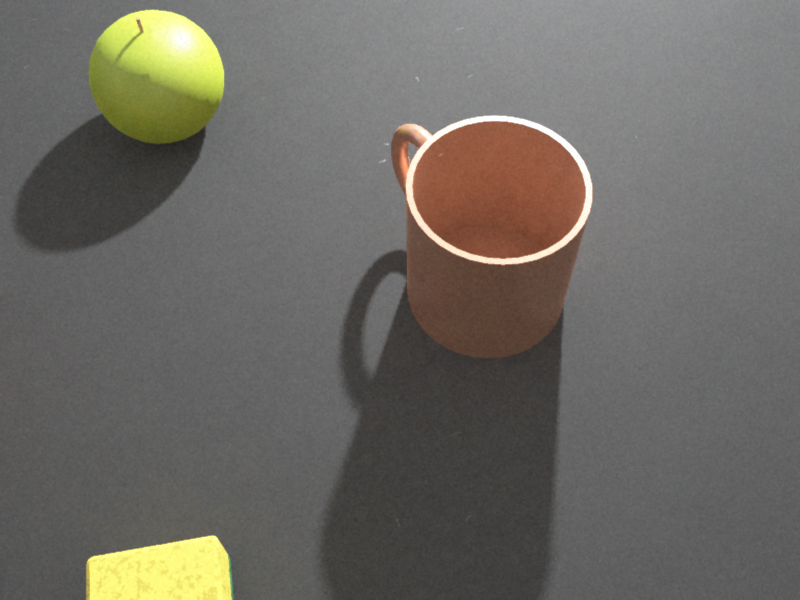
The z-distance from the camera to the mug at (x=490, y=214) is fifty-four centimetres.
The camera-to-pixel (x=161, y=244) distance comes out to fifty-five centimetres.
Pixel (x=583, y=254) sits fifty-four centimetres from the camera.
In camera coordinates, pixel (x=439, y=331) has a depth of fifty centimetres.
